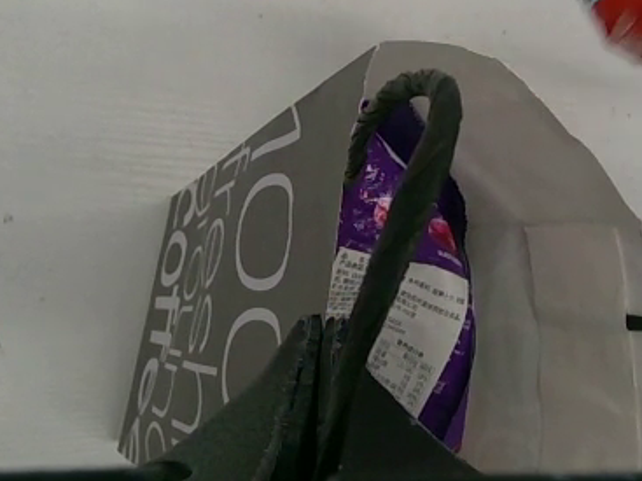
Out of the surface at x=340, y=137 and the surface at x=156, y=140, the one further from the camera is the surface at x=156, y=140.
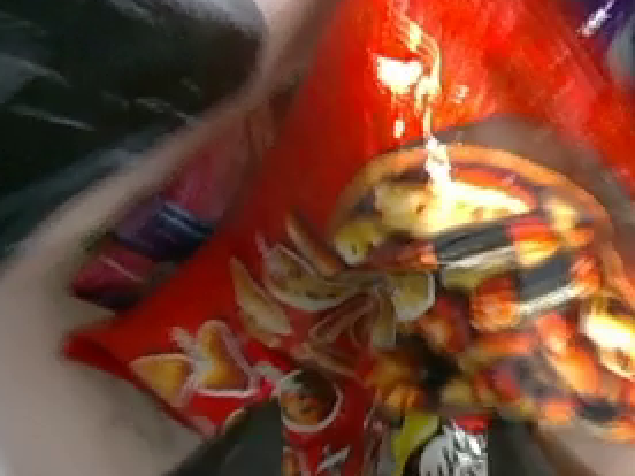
Out of the surface at x=424, y=19 and the surface at x=155, y=17, the one further from the camera is the surface at x=424, y=19.
